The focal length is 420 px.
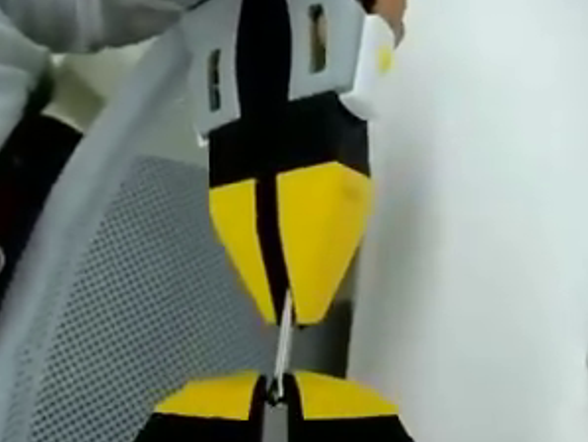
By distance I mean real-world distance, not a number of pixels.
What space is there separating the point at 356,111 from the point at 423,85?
223mm

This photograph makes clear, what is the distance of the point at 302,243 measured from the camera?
4.73 inches

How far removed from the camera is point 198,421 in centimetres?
7.8

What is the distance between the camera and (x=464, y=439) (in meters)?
0.170

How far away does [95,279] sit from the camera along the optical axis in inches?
7.75

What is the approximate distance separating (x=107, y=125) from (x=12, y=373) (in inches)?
5.77

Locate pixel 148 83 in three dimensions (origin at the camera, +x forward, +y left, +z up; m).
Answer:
(0.236, 0.089, 0.084)

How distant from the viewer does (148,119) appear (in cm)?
23.4

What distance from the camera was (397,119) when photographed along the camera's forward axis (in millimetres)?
305

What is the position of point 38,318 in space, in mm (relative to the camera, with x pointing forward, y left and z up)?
(172, 123, -50)

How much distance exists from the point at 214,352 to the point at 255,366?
2.9 centimetres

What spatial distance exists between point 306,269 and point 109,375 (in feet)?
0.429

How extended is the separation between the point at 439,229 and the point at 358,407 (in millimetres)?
172

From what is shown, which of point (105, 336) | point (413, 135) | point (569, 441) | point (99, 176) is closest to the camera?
point (569, 441)

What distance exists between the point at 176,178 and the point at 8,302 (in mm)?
120

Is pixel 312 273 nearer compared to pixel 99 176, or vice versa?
pixel 312 273

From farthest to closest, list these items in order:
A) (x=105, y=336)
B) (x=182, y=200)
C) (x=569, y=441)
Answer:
(x=182, y=200) → (x=105, y=336) → (x=569, y=441)

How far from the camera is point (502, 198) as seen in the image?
228 millimetres

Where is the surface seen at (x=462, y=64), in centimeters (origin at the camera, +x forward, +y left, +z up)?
(30.0, -13.8, 12.3)

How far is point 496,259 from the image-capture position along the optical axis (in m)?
0.212

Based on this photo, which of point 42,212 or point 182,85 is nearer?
point 42,212

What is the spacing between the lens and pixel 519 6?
29.8 cm

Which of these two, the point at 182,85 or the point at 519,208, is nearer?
the point at 519,208
